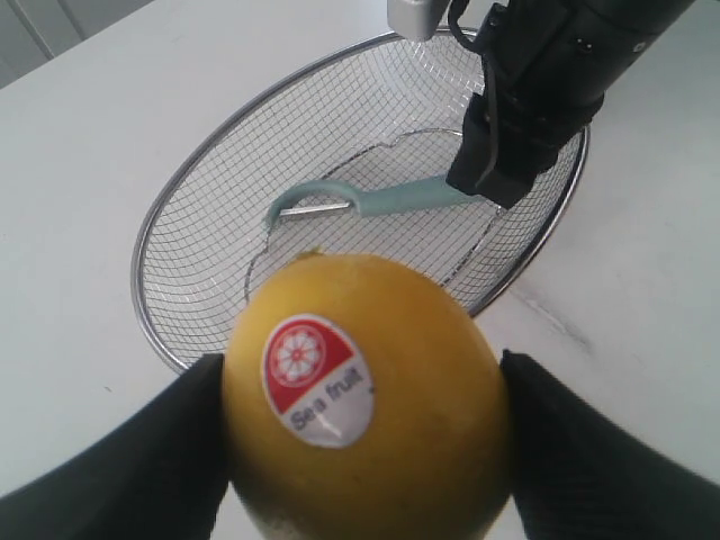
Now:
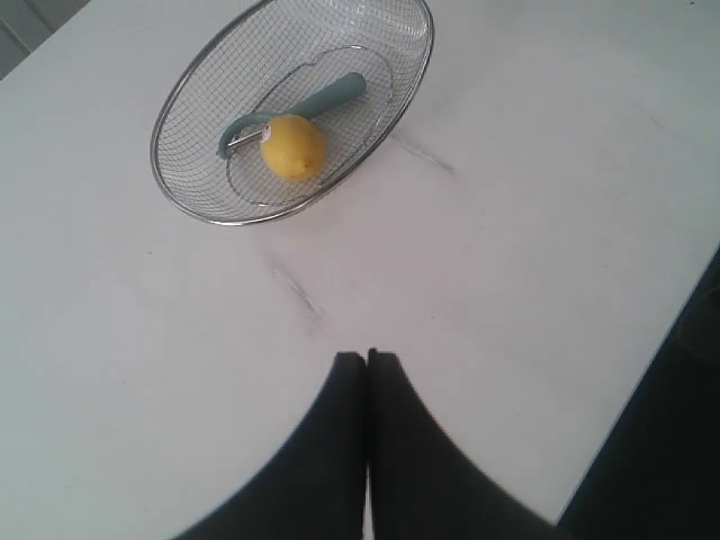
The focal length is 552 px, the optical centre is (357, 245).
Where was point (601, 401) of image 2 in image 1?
out of view
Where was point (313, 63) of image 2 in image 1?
[392, 145]
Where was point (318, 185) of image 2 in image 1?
hidden
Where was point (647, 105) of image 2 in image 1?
out of view
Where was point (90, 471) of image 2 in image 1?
out of view
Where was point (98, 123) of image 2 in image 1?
[94, 176]
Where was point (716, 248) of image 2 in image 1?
out of view
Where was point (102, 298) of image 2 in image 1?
[25, 447]
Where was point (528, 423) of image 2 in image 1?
out of view
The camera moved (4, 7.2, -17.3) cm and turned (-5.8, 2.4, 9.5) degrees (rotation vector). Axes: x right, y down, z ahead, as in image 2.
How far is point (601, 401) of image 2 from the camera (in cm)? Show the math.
Match in image 1: out of view, so can't triangulate
Depth ≈ 39.5 cm
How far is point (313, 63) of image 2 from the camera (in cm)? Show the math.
Match in image 1: (392, 145)
Lens distortion: small
With the camera's turn undone = (392, 145) rotated by (5.8, -2.4, -9.5) degrees = (347, 84)
Shift in x = 347 − 313 = 34 px
Pixels from centre = 347 − 357 = -10 px
Depth = (focal length × move right − pixels from centre × move ahead) ÷ shift = (552 × 4 − (-10) × (-17.3)) ÷ 34 = (2208 − 173) ÷ 34 = 2035 ÷ 34 = 59.9 cm
